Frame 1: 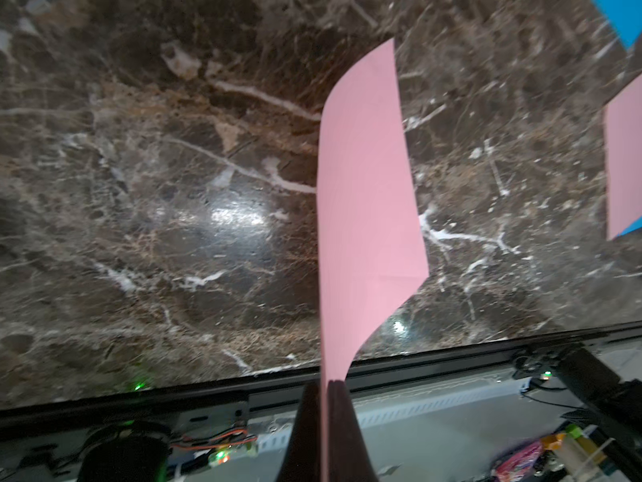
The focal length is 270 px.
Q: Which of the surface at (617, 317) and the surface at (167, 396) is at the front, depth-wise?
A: surface at (167, 396)
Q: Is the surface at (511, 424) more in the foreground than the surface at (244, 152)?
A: no
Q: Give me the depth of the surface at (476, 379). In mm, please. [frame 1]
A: 393
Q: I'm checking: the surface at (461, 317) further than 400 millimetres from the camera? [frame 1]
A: no
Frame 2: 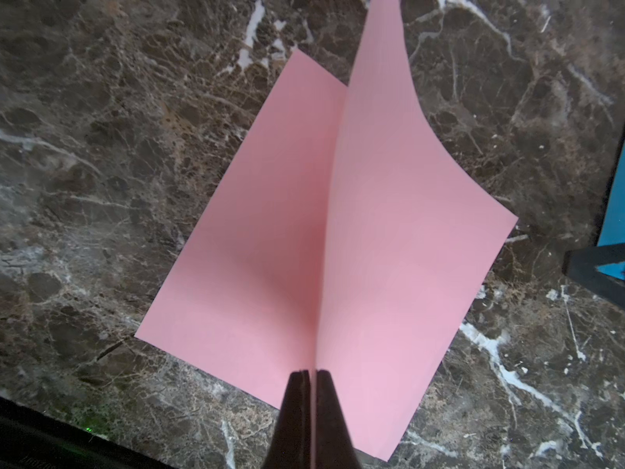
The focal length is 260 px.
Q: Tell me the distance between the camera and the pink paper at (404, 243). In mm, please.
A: 183
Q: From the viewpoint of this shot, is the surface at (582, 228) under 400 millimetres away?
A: yes
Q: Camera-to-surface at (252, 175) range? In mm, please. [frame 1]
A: 168
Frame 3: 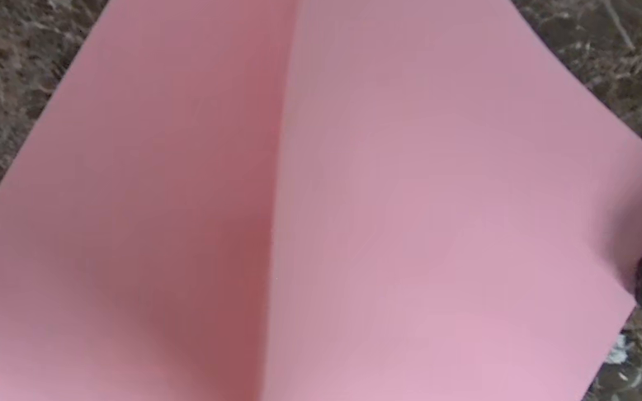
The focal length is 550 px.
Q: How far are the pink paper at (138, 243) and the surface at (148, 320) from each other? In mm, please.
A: 21
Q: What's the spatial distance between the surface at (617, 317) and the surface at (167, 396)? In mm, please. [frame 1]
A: 668
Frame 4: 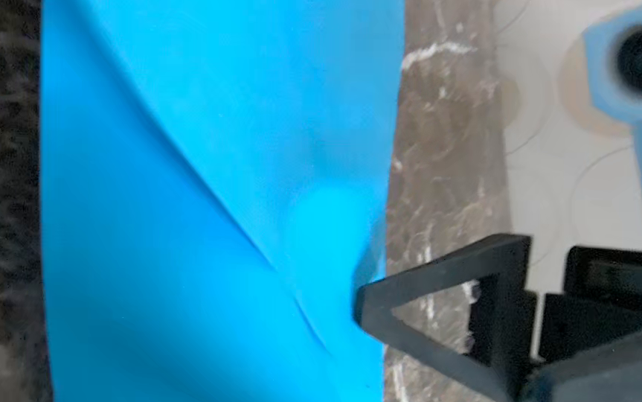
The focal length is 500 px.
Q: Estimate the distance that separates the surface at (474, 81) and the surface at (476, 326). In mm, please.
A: 241
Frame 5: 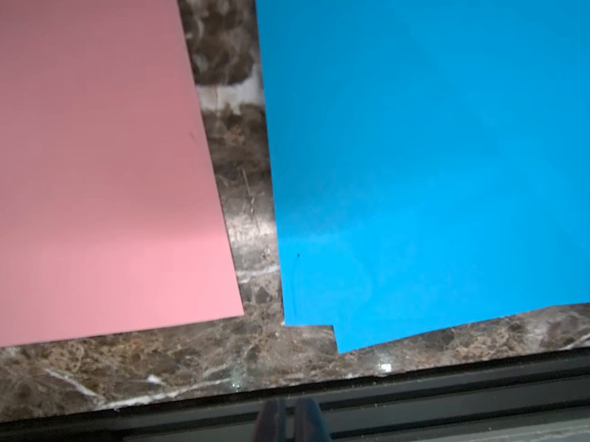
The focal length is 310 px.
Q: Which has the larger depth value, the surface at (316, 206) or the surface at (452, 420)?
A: surface at (452, 420)
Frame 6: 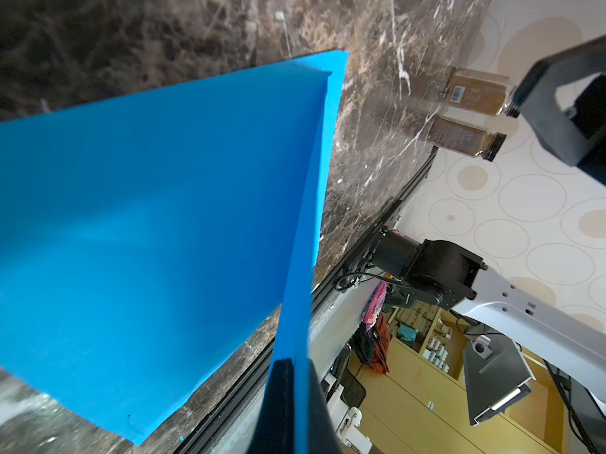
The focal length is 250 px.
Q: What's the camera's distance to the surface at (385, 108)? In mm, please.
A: 252
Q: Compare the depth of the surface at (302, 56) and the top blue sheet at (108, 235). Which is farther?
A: surface at (302, 56)
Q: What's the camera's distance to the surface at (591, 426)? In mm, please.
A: 497
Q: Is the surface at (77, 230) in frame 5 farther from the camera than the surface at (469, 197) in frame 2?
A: no
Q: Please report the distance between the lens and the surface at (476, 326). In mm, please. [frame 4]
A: 216
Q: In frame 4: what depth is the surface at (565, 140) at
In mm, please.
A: 530
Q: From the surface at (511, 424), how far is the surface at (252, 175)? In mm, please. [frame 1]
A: 717
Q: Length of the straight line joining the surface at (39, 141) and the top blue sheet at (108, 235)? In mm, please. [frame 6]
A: 34
